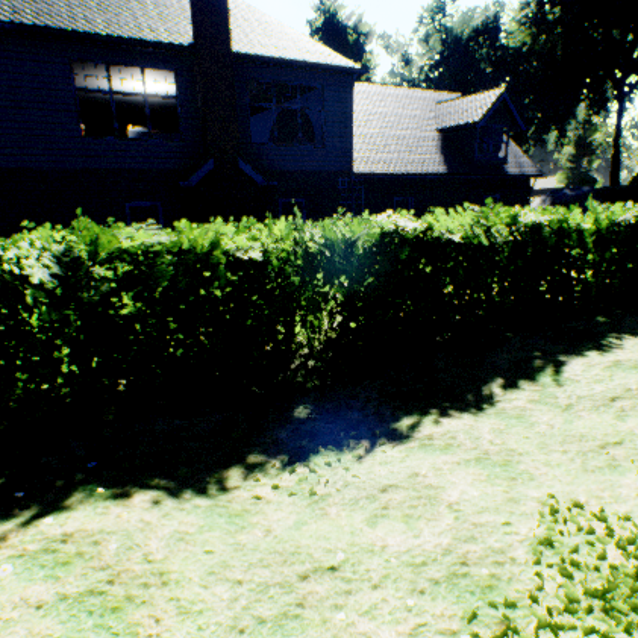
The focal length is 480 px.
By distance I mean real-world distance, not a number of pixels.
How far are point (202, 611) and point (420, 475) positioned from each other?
2.57 m

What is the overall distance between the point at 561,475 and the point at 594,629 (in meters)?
2.16

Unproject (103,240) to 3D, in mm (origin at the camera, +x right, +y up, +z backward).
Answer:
(-2499, 911, -5862)

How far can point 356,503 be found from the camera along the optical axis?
15.6 ft

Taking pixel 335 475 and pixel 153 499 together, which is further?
pixel 335 475

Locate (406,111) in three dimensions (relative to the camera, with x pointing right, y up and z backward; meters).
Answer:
(4.20, 9.66, -22.94)

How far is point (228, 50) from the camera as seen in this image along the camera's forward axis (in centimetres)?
1506

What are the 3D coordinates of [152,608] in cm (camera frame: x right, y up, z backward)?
(-119, -209, -347)

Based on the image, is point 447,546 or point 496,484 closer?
point 447,546

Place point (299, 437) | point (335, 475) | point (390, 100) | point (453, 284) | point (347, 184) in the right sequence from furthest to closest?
point (390, 100), point (347, 184), point (453, 284), point (299, 437), point (335, 475)

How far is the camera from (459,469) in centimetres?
516

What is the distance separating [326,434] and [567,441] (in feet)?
9.87

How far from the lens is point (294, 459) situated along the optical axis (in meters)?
5.64

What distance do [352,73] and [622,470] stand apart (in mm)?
16059

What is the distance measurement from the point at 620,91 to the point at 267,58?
3777 cm

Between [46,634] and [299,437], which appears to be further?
[299,437]

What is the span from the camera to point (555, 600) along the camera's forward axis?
338 centimetres

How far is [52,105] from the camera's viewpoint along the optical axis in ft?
45.3

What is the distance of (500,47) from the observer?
56169 mm

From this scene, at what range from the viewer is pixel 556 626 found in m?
3.16

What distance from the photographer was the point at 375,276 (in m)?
8.13

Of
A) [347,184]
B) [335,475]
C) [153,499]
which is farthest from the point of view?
[347,184]

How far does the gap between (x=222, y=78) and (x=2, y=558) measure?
14.5 meters
